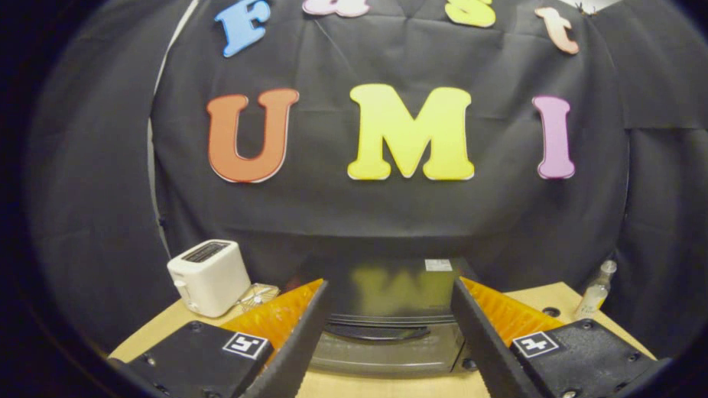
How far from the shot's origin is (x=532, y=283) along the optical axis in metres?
0.623

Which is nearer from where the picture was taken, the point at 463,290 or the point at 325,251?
the point at 463,290

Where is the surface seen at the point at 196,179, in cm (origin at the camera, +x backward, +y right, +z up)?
(-69.0, -52.8, 6.5)

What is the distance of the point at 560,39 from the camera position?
45.3cm

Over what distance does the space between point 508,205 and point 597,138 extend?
1.586ft

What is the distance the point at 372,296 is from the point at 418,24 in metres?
0.846

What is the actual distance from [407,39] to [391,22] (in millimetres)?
95

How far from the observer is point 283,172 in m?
0.665

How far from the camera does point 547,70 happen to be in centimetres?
51.2

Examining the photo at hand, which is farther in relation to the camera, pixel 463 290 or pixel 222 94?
pixel 222 94

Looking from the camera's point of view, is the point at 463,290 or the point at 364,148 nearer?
the point at 463,290

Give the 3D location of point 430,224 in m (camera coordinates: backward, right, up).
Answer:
(-0.638, 0.202, -0.080)

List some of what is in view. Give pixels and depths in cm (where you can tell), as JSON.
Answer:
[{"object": "white pop-up toaster", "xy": [209, 276], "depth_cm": 46.4}, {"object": "clear bottle", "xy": [596, 290]}, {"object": "black toaster oven", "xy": [390, 309], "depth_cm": 30.3}]

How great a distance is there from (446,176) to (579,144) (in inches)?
19.80

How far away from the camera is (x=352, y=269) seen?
44.3 centimetres

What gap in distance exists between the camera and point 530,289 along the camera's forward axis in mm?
542

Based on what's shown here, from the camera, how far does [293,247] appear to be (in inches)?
26.97

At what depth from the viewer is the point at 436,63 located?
0.587 meters
